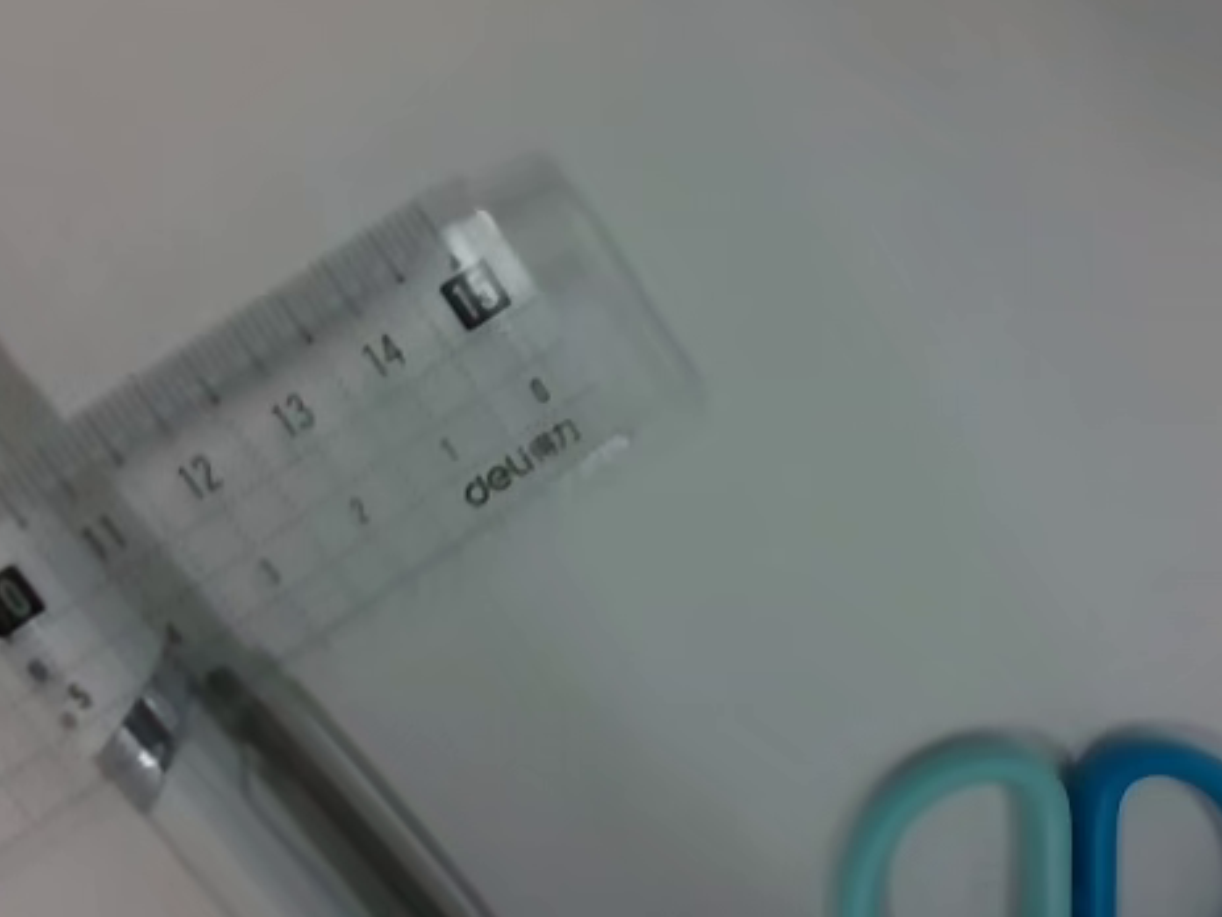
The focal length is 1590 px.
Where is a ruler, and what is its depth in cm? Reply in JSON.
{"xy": [470, 354], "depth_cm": 14.9}
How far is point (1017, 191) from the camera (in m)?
0.178
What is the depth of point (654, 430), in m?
0.169
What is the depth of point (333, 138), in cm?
16.0
